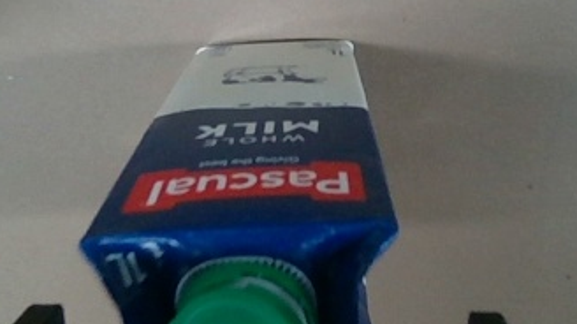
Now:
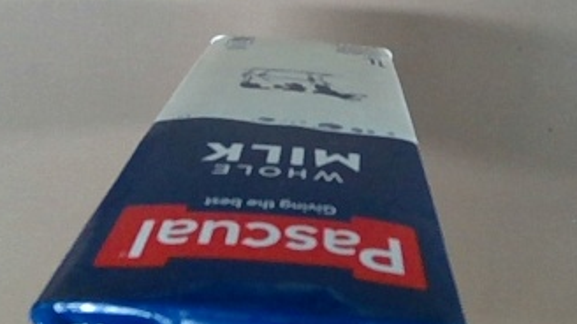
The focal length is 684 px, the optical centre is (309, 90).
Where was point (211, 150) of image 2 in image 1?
moved
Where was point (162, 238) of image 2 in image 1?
moved
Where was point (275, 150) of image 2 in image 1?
moved
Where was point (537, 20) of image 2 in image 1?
[550, 151]
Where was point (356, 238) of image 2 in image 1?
moved
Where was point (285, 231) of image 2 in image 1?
moved
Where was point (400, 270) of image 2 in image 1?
moved
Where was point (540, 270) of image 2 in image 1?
out of view
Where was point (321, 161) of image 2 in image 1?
moved
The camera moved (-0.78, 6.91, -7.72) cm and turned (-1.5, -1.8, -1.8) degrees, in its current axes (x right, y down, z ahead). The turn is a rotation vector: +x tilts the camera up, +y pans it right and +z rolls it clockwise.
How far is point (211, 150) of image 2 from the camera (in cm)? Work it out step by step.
Same point in image 1: it moved, so can't triangulate
Estimated depth ≈ 15.5 cm
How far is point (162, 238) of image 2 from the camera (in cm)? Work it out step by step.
Same point in image 1: it moved, so can't triangulate
Estimated depth ≈ 12.2 cm
